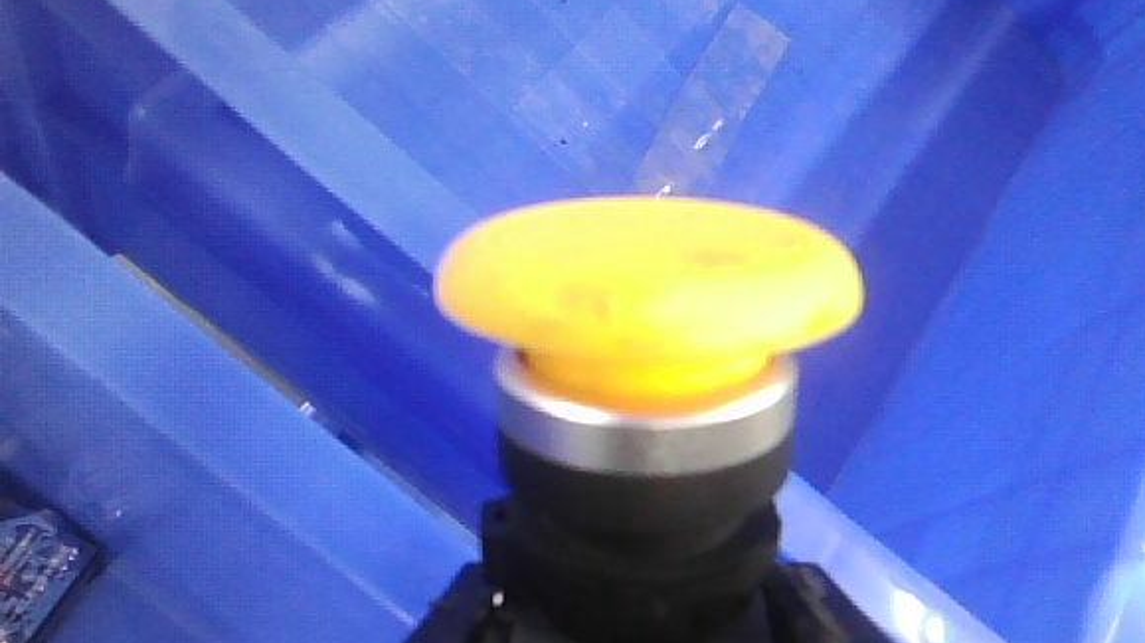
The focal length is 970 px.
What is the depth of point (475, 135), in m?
0.364
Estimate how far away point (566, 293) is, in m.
0.089
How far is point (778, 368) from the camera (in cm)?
9.9
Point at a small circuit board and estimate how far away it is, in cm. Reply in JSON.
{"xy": [46, 552], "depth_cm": 23.6}
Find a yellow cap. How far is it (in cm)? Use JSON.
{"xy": [639, 303], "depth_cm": 8.7}
